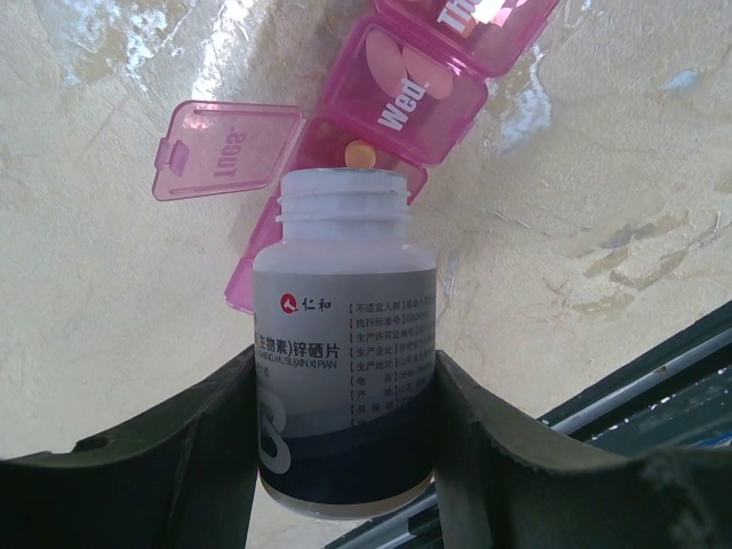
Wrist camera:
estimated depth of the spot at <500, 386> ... 0.244 metres.
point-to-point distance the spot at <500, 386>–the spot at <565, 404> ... 0.048 metres.
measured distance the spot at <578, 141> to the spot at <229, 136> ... 0.112 metres.
